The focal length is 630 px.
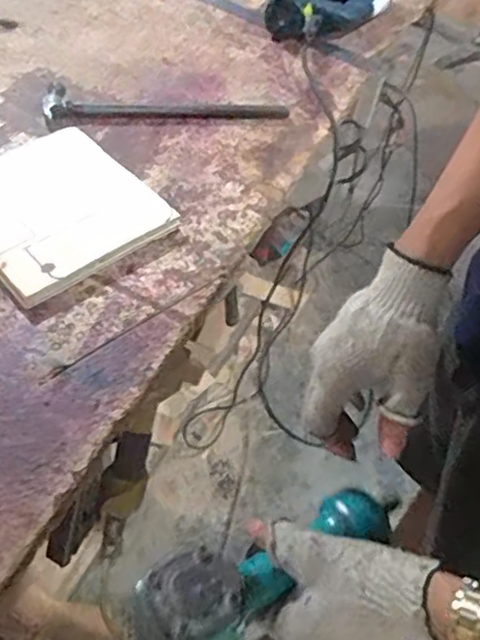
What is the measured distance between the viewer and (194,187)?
0.677 m

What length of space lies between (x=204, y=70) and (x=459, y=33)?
1.703m

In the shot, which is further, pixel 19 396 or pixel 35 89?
pixel 35 89

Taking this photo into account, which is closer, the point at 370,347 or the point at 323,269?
the point at 370,347

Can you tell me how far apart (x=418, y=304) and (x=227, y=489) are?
89.0 cm

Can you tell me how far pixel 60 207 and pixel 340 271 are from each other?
3.387ft

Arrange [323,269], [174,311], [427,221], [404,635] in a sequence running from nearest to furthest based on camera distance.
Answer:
[404,635]
[427,221]
[174,311]
[323,269]

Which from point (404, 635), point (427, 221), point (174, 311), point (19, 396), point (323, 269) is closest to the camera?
point (404, 635)

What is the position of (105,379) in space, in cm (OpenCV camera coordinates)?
(-11.2, 4.9, 52.2)

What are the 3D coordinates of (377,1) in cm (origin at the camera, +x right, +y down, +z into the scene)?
(20.3, -46.9, 90.4)

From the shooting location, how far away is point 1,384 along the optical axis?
1.667 ft

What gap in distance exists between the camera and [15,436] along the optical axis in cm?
48.3

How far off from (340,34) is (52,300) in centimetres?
60.4

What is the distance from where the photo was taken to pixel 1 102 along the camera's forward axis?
71.5 cm

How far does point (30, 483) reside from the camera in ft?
1.513

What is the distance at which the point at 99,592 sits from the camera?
0.976 metres

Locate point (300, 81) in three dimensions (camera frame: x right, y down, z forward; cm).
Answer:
(8.0, -31.4, 81.0)

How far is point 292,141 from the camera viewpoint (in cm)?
74.7

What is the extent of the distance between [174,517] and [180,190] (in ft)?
2.416

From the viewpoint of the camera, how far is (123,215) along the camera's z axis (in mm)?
620

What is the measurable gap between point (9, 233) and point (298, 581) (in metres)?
0.394

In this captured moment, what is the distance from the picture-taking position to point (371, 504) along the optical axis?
1.551ft
